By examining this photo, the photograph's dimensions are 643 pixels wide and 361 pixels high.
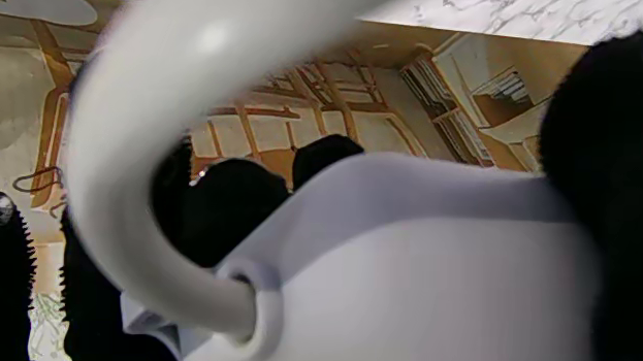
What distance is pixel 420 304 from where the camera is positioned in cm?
7.1

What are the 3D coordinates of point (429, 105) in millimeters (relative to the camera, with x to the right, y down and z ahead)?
(185, -131, 1007)

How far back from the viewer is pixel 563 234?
0.238 ft

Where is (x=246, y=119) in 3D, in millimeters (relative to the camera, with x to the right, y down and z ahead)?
(-103, -83, 752)

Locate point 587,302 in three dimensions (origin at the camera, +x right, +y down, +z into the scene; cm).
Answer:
(3.1, 1.4, 7.0)

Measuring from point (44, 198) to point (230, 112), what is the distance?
26.8 cm

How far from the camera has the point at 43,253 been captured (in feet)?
1.77

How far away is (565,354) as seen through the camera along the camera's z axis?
0.07 m

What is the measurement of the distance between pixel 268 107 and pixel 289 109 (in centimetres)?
3.4

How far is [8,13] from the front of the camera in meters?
0.65

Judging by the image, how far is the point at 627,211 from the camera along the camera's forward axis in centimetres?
6.7

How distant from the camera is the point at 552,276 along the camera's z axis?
71mm

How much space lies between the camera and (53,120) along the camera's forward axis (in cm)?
61.0

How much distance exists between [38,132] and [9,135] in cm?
3.0

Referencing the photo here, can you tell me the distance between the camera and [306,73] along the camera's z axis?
877 mm
